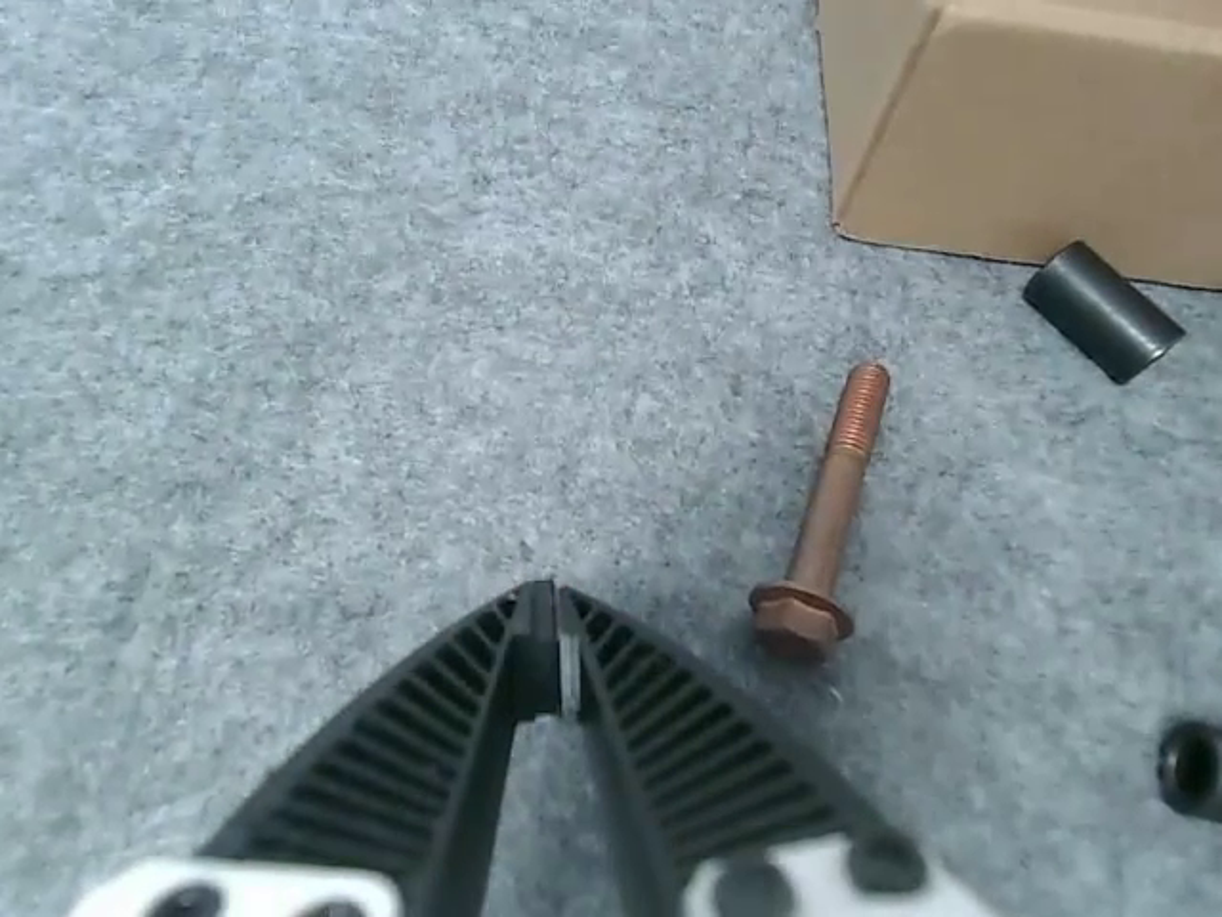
Can u tell how long the sleeve is
Answer in cm. Just the number.
3.4
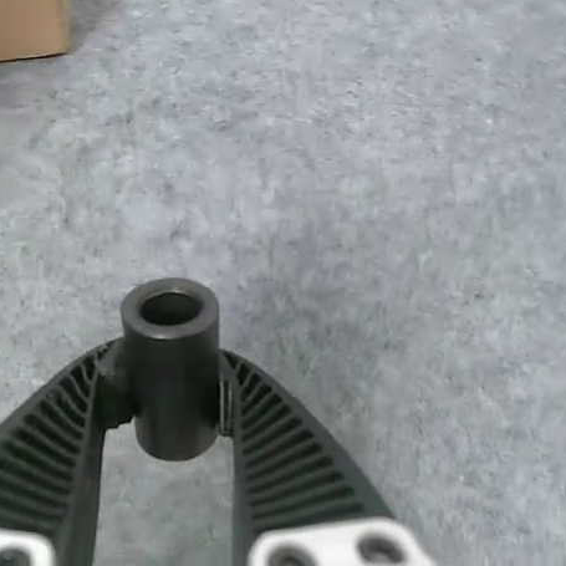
Can u tell how long the dark sleeve is
Answer in cm. Just the number.
4.1
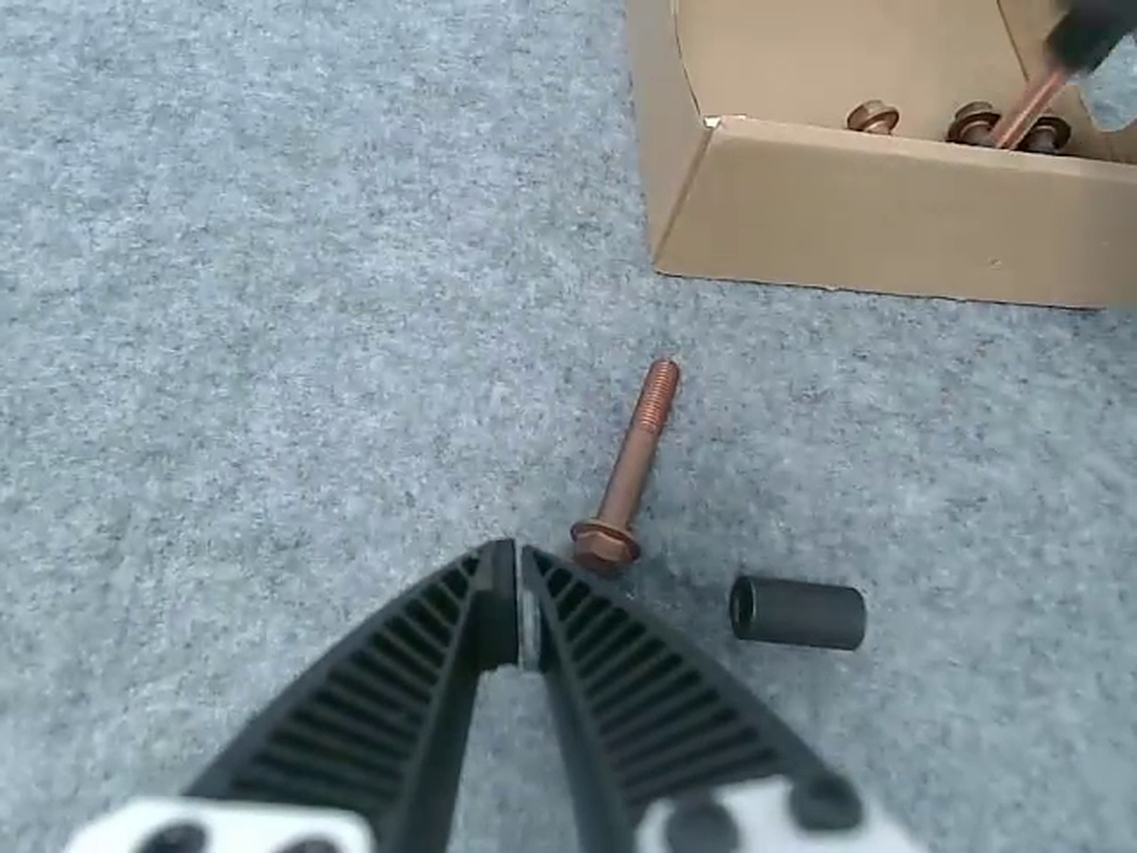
Can u tell how long the loose sleeve is
Answer in cm. Just the number.
3.7
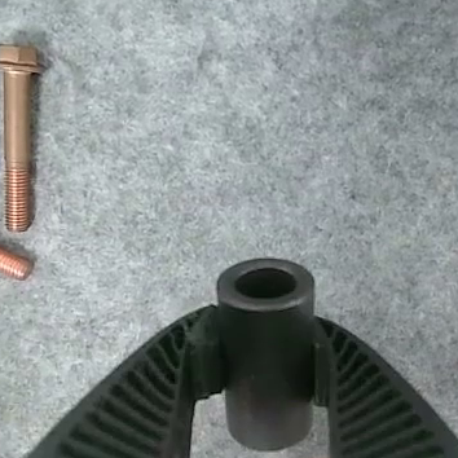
Can u tell how long the upright black sleeve is
Answer in cm. Just the number.
4.3
